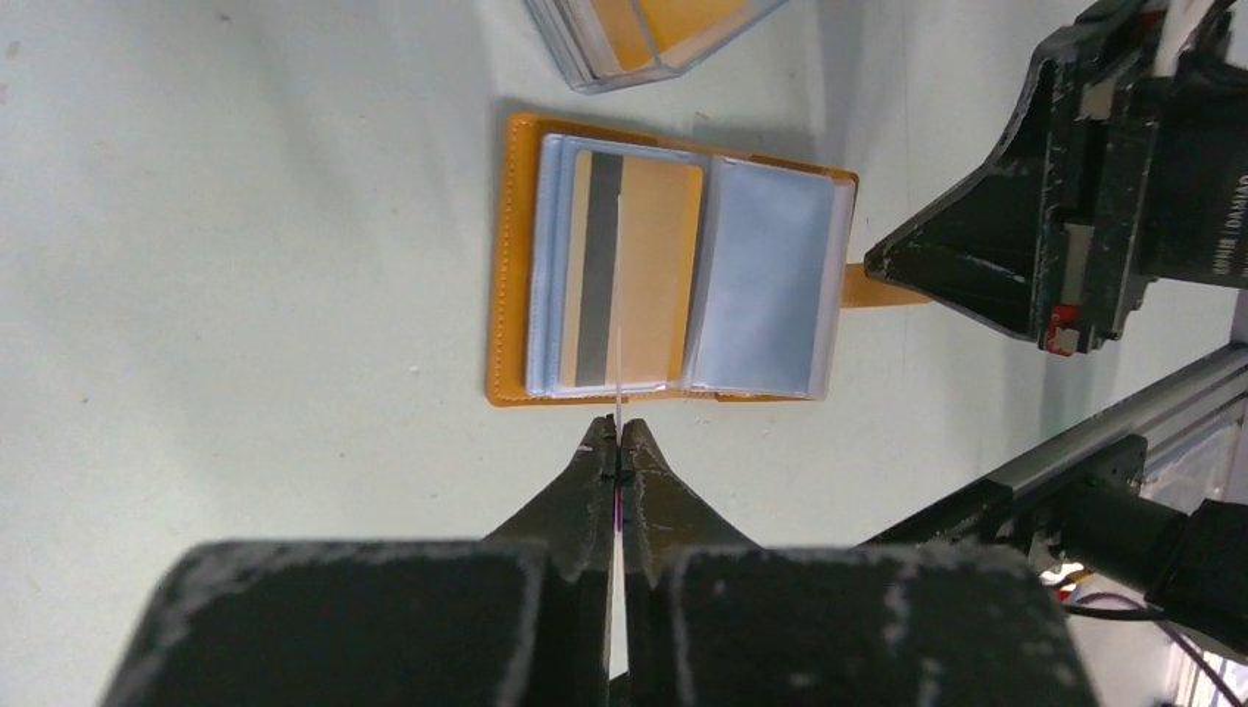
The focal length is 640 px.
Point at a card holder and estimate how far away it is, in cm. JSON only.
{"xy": [548, 140], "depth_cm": 21.8}
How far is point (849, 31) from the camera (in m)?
0.28
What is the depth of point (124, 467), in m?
0.18
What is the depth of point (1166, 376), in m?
0.52
